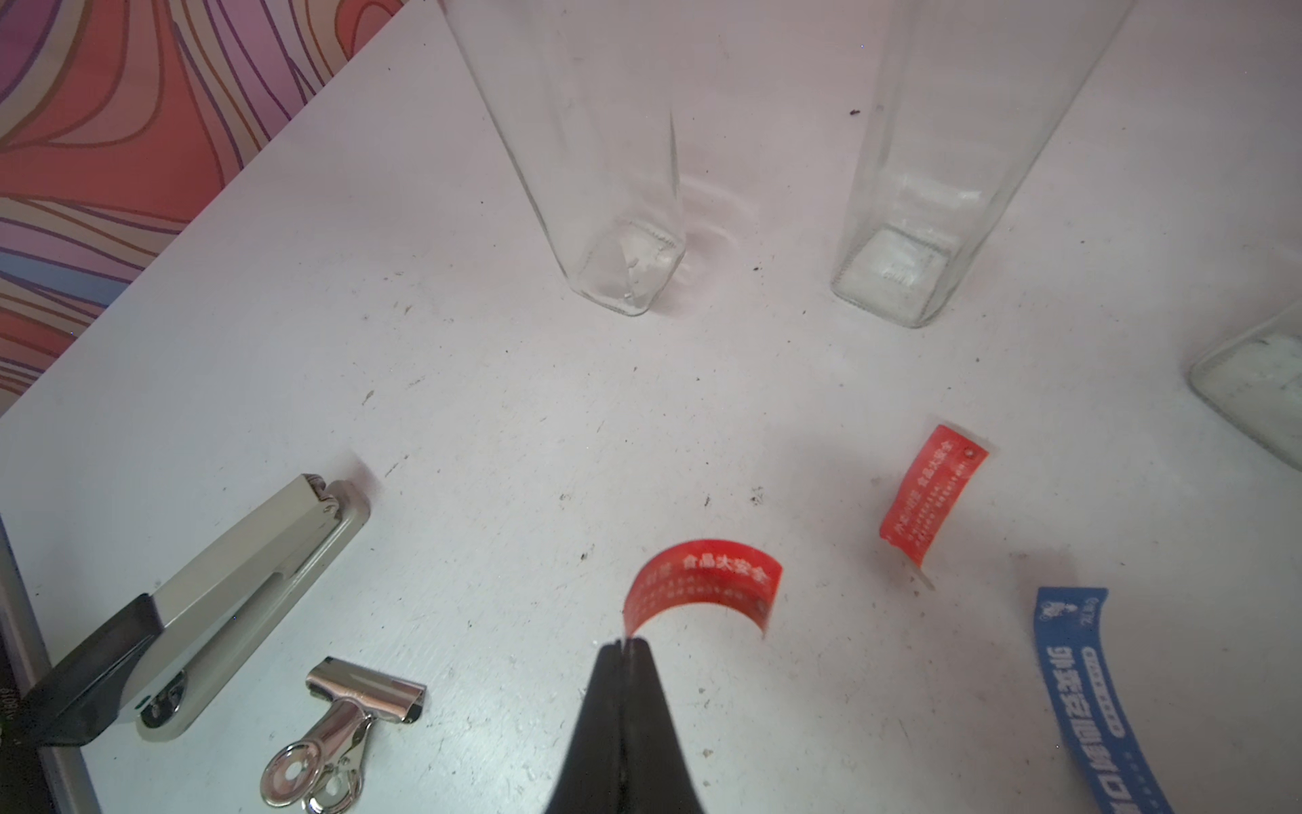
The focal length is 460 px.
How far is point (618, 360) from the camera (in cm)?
26.9
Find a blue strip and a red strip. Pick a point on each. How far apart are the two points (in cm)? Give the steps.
Blue strip: pixel (1086, 690), depth ≈ 16.6 cm
Red strip: pixel (934, 493), depth ≈ 20.2 cm
Difference across the image ≈ 6.8 cm
Depth difference = 20.2 - 16.6 = 3.6 cm
Distance = √(difference across the image² + depth difference²) = √(6.8² + 3.6²) = 7.7 cm
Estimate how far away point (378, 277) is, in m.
0.35
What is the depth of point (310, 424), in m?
0.31
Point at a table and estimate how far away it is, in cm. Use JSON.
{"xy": [459, 395], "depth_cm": 28.7}
